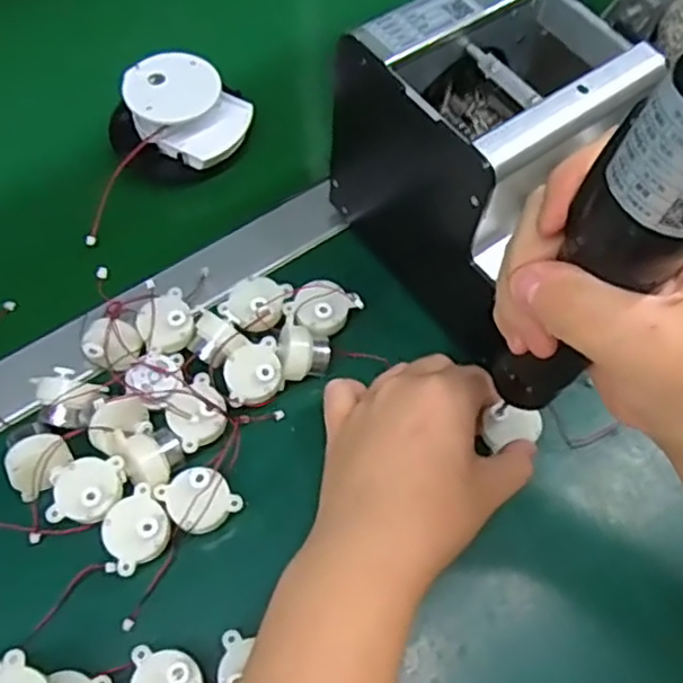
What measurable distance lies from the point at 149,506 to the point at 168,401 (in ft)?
0.18

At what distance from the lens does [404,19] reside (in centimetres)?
36.9

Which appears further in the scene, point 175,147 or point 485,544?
point 175,147

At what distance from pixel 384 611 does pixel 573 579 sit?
0.15 meters

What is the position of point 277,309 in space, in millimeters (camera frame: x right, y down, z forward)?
(-38, -19, 429)

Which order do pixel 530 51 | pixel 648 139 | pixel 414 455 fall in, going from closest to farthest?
pixel 648 139 < pixel 414 455 < pixel 530 51

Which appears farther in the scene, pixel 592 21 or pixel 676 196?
pixel 592 21

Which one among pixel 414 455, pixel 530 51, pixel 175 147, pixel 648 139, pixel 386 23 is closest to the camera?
pixel 648 139

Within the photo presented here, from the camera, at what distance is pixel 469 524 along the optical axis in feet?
1.07

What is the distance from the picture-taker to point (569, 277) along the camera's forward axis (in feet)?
0.81

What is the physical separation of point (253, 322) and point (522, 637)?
0.22 meters

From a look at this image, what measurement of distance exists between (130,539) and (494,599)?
0.19 metres

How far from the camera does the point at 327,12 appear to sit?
3.074 ft

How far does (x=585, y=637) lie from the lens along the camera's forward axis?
14.83 inches

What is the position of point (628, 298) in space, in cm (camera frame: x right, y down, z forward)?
(9.5, -1.4, 24.1)

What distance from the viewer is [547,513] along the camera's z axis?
403mm

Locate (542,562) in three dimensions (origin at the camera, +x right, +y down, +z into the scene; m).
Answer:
(0.108, 0.119, 0.391)

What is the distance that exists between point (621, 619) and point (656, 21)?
1.421 ft

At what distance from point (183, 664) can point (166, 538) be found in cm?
6.2

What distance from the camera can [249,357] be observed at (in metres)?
0.41

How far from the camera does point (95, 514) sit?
1.221 feet

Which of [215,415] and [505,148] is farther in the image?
[215,415]

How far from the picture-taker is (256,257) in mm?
482
